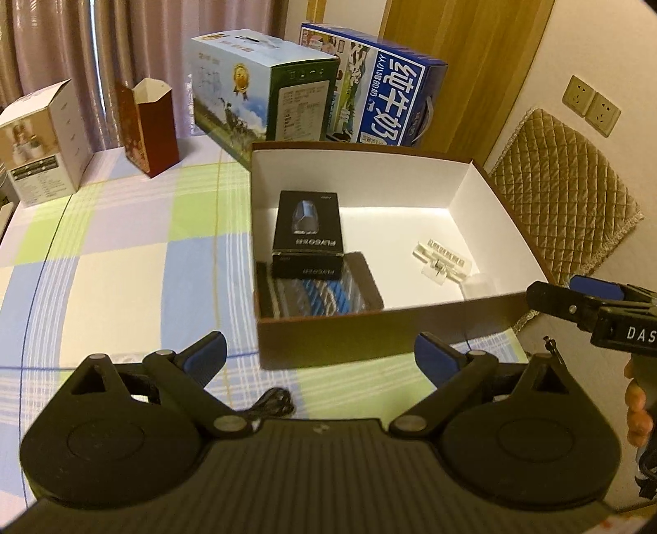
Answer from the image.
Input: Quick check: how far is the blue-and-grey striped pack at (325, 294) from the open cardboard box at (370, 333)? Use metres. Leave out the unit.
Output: 0.099
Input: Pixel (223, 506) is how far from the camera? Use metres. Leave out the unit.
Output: 0.037
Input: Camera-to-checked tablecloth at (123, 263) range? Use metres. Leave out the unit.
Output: 0.349
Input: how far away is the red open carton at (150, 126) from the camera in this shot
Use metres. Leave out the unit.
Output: 0.382
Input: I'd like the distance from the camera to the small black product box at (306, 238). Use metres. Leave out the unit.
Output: 0.346
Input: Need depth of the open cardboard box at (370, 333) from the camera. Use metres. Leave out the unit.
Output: 0.264
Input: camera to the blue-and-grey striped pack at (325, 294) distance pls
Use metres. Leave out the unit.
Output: 0.350
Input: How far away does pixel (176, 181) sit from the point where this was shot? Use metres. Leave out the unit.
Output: 0.456
